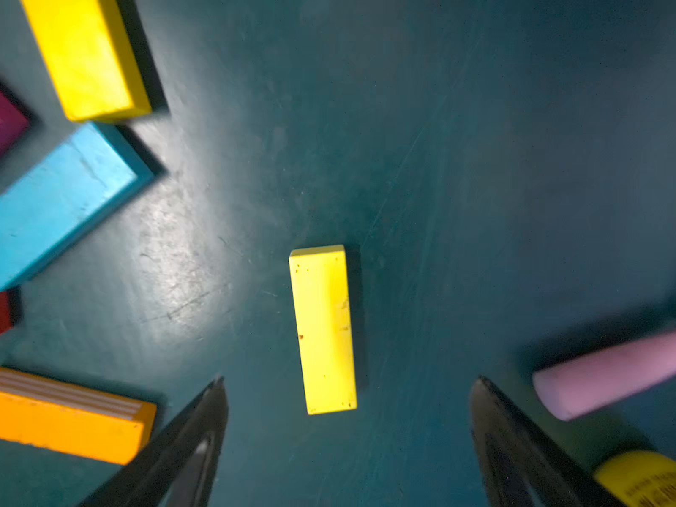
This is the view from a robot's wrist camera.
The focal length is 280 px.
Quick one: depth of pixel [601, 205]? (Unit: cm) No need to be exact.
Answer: roughly 17 cm
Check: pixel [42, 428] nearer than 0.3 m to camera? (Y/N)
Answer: Y
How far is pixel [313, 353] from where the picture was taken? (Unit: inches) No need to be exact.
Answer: roughly 6 in
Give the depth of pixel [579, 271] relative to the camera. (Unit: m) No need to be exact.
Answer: roughly 0.18 m
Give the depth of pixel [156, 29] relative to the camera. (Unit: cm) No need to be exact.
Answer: roughly 14 cm
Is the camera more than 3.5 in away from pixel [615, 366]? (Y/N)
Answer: Y
